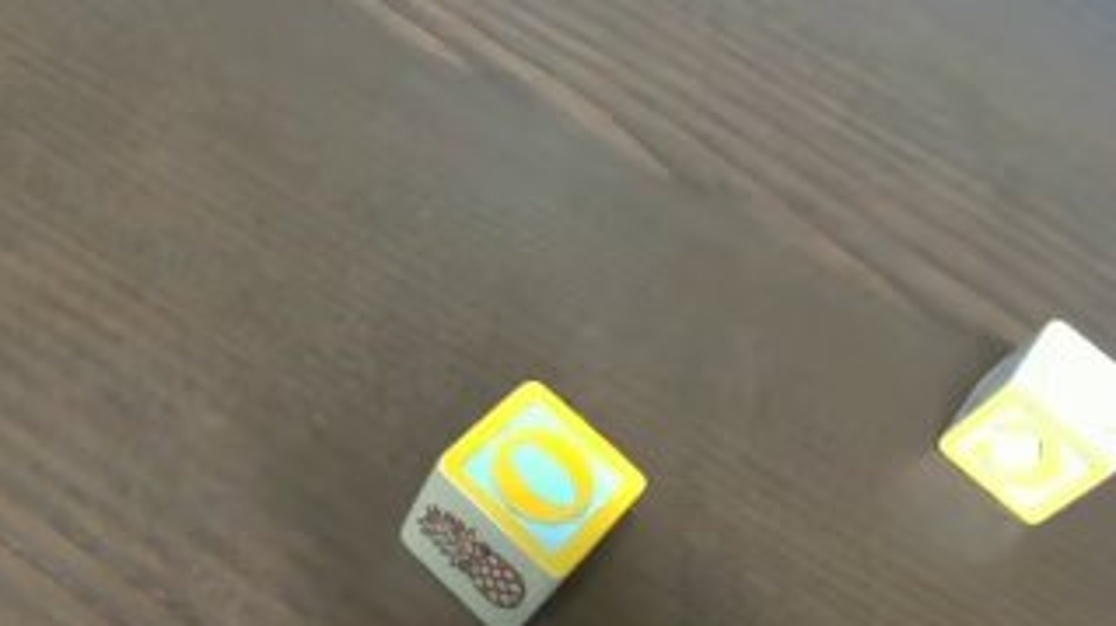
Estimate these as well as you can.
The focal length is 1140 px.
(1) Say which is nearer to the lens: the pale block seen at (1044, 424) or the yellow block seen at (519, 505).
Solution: the yellow block
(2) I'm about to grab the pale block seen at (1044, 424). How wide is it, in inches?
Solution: about 1.3 in
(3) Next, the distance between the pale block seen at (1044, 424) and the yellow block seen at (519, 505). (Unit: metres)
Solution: about 0.133 m
